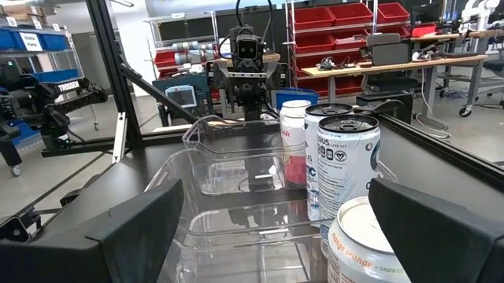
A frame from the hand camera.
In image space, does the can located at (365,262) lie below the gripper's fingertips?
Yes.
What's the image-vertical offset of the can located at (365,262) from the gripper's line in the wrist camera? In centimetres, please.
The can located at (365,262) is 6.0 centimeters down.
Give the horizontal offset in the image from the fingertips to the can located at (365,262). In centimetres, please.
I'd say 5.4 centimeters to the right.
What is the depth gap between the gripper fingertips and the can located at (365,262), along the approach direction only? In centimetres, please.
1.6 centimeters in the pointing direction.
